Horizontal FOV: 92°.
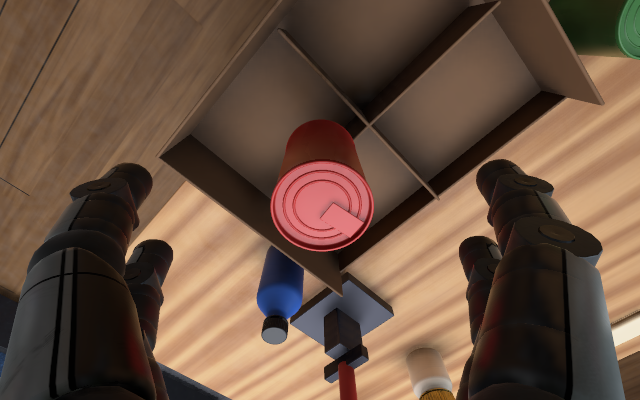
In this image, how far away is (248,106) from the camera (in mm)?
326

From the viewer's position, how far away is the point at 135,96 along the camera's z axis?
3.384 feet

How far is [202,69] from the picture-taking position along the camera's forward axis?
0.995 m

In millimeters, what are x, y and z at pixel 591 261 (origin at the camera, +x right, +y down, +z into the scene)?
(59, 13, 67)

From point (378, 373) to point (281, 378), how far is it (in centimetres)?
17.1

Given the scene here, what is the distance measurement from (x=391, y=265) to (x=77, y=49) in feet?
3.790

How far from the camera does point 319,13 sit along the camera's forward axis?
288 mm

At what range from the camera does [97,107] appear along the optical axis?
104.7 cm

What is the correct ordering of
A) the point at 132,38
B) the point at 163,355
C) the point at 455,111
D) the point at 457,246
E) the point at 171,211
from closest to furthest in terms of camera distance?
the point at 455,111 → the point at 171,211 → the point at 457,246 → the point at 163,355 → the point at 132,38

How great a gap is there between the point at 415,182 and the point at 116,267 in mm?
337

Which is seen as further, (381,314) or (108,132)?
(108,132)

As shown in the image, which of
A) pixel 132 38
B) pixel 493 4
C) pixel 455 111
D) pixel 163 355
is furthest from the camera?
pixel 132 38

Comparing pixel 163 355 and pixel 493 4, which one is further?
pixel 163 355

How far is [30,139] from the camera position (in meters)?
1.096

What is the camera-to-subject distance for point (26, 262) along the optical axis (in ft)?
4.416

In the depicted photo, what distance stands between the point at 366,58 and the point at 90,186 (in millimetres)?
274

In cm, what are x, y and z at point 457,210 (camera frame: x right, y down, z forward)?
(17.4, 1.3, 39.2)

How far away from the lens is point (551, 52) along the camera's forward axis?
0.846ft

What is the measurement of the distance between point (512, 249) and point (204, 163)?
0.300 meters

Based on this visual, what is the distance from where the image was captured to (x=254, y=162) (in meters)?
0.355

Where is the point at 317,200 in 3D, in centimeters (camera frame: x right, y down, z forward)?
(-0.2, 0.0, 18.5)

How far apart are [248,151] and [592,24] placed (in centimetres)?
32.3
